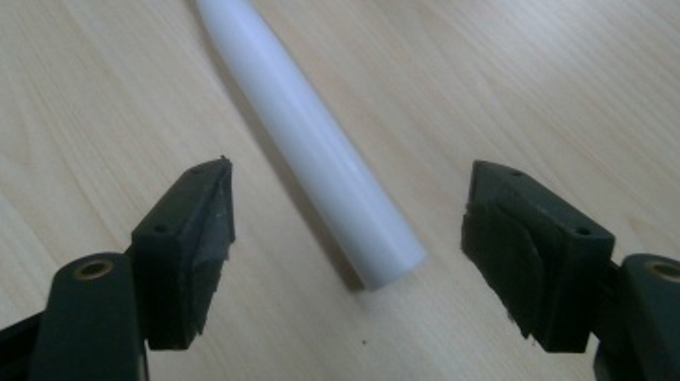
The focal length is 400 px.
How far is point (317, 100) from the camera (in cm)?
16.3
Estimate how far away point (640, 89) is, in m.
0.219
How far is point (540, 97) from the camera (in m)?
0.207
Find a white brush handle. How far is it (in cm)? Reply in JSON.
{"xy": [380, 245], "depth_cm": 14.1}
